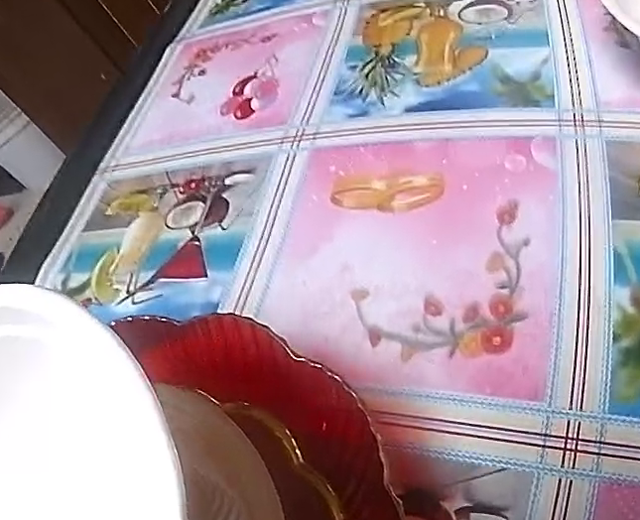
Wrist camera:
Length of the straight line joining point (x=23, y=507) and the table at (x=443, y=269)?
176 millimetres
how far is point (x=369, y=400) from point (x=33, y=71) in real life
1611 millimetres
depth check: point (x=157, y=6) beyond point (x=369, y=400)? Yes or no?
yes
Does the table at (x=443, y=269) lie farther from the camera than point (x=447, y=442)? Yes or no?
yes
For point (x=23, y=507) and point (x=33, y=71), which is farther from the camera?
point (x=33, y=71)
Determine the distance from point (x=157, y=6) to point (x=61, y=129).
525 millimetres
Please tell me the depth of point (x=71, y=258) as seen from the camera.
339 millimetres
